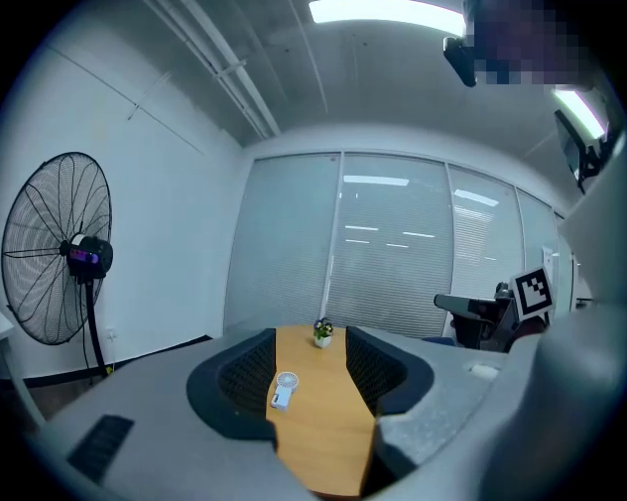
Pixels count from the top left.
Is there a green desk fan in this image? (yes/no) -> no
Locate a small fan with one point. -> x=285, y=382
